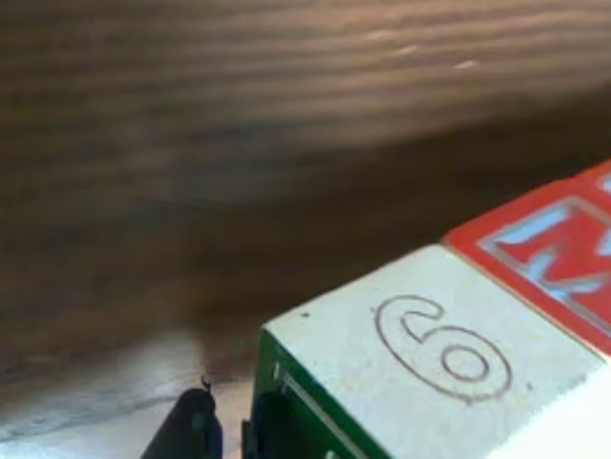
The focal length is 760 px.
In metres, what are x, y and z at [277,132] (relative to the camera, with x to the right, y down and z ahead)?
(-0.005, -0.015, 0.117)

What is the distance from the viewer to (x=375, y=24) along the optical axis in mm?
123

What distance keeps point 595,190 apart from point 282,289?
0.05 meters

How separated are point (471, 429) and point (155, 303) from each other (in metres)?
0.05

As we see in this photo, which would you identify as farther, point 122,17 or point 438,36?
point 438,36

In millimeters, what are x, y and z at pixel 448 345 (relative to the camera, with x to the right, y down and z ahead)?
(16, 13, 90)

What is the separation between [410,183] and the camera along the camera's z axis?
134mm

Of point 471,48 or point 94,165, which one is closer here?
point 94,165

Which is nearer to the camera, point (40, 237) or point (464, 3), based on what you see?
point (40, 237)

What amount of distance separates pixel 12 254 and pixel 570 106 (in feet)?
0.36

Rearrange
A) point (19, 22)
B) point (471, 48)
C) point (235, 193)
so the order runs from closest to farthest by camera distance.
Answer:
point (19, 22) → point (235, 193) → point (471, 48)

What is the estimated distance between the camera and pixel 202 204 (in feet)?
0.37

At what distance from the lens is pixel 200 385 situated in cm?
11.8

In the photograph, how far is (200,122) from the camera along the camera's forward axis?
110mm

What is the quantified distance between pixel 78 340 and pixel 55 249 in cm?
1.4

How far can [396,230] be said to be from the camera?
0.13 metres

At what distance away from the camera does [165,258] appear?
111 millimetres

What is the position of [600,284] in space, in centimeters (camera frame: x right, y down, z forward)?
(3.8, 0.7, 10.3)

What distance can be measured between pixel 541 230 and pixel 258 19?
5.1cm

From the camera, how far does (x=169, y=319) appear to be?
113 millimetres

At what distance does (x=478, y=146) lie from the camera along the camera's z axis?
0.14 metres

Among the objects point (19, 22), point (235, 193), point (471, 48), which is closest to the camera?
point (19, 22)
